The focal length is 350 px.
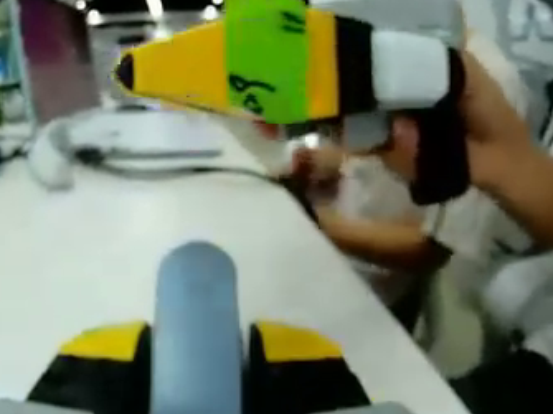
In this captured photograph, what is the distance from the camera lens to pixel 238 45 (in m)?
0.07

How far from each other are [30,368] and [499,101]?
25.4 centimetres

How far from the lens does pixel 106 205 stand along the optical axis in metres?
0.27

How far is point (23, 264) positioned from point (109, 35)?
5994 millimetres

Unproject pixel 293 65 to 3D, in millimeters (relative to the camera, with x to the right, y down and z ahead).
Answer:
(4, -30, 70)

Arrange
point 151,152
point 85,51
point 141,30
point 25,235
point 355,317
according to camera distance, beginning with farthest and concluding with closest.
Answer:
point 141,30 > point 85,51 > point 151,152 > point 25,235 > point 355,317

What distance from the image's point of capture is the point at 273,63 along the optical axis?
6.9 cm

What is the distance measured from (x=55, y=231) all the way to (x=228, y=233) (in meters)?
0.12

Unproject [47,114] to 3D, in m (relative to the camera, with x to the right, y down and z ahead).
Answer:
(-0.314, -0.122, 0.395)

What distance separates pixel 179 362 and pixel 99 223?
0.645ft

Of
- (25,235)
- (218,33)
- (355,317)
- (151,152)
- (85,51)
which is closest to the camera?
(218,33)

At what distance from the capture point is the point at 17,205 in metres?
0.25

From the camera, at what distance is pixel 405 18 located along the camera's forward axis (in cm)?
13.2

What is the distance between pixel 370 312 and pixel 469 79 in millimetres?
122

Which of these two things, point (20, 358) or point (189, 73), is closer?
point (189, 73)

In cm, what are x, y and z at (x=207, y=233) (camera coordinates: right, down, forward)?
(-4.7, 1.8, 23.5)

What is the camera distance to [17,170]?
1.111 ft

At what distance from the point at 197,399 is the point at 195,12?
6.41m

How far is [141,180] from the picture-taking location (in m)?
0.33

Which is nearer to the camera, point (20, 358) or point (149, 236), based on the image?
point (20, 358)

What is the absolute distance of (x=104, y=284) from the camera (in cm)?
16.6

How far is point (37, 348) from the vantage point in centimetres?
11.3
